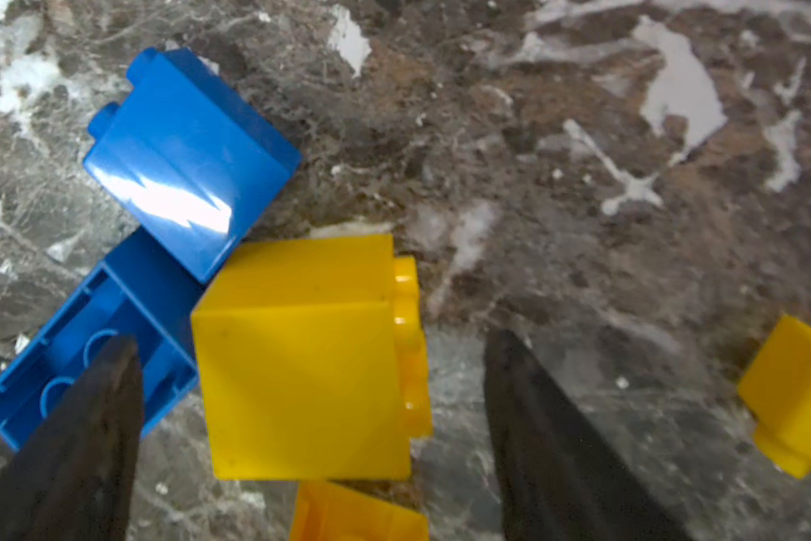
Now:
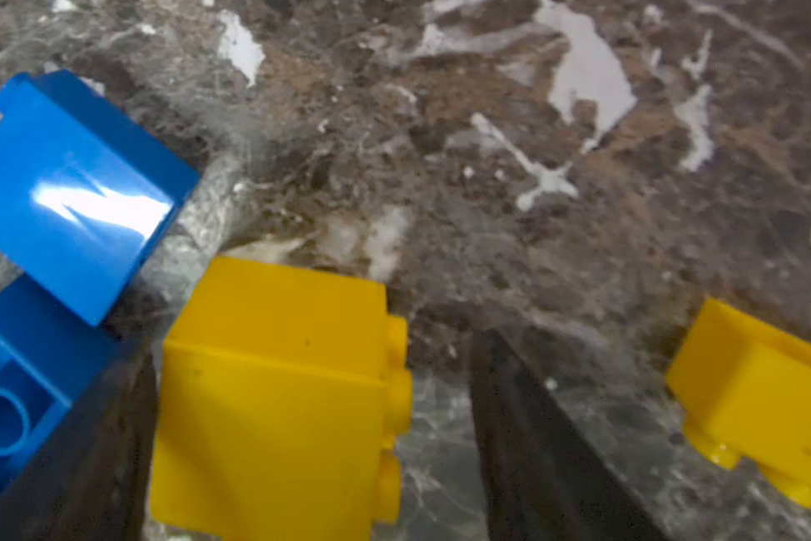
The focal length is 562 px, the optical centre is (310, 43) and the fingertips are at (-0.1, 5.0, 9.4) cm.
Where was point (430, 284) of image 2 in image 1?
[511, 276]
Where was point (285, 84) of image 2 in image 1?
[388, 78]
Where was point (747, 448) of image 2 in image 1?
out of view
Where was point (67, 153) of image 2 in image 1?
[194, 122]
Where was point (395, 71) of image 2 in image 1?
[494, 73]
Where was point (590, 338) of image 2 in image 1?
[663, 342]
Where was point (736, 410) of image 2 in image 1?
out of view
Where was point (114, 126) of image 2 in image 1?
[231, 102]
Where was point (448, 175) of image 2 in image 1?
[538, 175]
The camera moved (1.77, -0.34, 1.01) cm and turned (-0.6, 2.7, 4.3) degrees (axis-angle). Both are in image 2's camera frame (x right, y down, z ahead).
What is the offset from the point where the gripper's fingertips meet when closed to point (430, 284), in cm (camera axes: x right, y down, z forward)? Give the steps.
Same point in image 1: (511, 276)
Lens distortion: small
Without the rotation = (511, 276) rotated by (0.6, -2.7, -4.3) degrees = (497, 251)
Parallax in x = 497 - 430 = 67 px
Pixels from centre = 497 - 310 = 187 px
Depth = (focal length * move right - pixels from centre * move ahead) / parallax = (562 * 1.77 - 187 * 1.01) / 67 = (994.74 - 188.87) / 67 = 805.87 / 67 = 12.0 cm
Right of the camera ~ 2.6 cm
Down from the camera ~ 4.8 cm
Offset = (right, down, depth) - fingertips = (2.6, 4.8, 12.0) - (-0.1, 5.0, 9.4) = (2.7, -0.2, 2.6) cm
Between the fingers? no
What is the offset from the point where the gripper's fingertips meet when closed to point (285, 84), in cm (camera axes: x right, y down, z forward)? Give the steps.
Same point in image 1: (388, 78)
Lens distortion: small
Without the rotation = (388, 78) rotated by (0.6, -2.7, -4.3) degrees = (363, 67)
Parallax in x = 363 - 285 = 78 px
Pixels from centre = 363 - 310 = 53 px
Depth = (focal length * move right - pixels from centre * move ahead) / parallax = (562 * 1.77 - 53 * 1.01) / 78 = (994.74 - 53.53) / 78 = 941.21 / 78 = 12.1 cm
Right of the camera = (x - centre x) * depth / focal length = (285 - 310) * 12.1 / 562 = -0.5 cm
Down from the camera = (y - centre y) * depth / focal length = (84 - 43) * 12.1 / 562 = 0.9 cm
Offset = (right, down, depth) - fingertips = (-0.5, 0.9, 12.1) - (-0.1, 5.0, 9.4) = (-0.4, -4.1, 2.7) cm
Between the fingers? no
